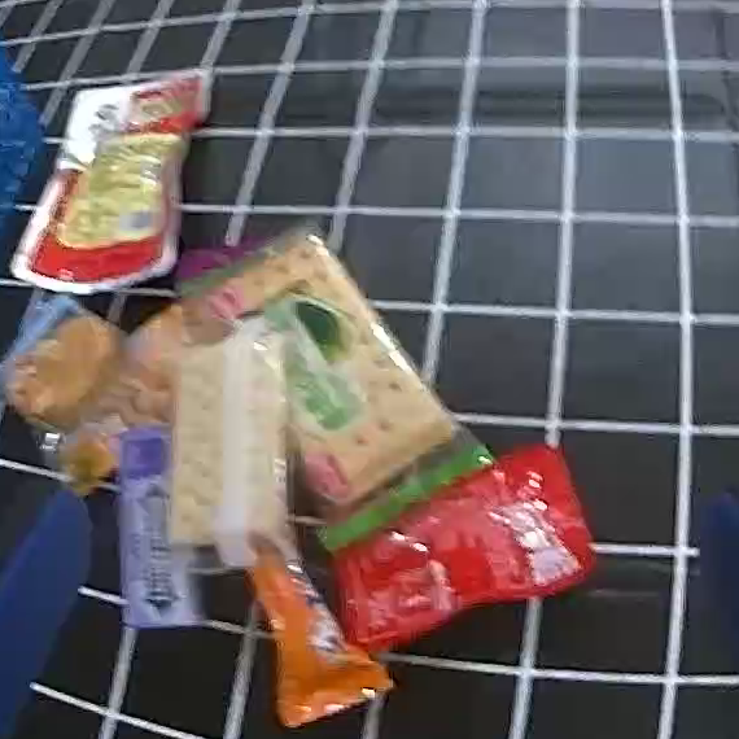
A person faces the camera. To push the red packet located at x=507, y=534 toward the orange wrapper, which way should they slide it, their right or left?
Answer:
right
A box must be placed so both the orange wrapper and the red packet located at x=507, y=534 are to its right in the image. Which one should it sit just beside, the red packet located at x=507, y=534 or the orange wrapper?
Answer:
the orange wrapper
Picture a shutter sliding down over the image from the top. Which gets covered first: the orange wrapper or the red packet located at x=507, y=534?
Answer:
the red packet
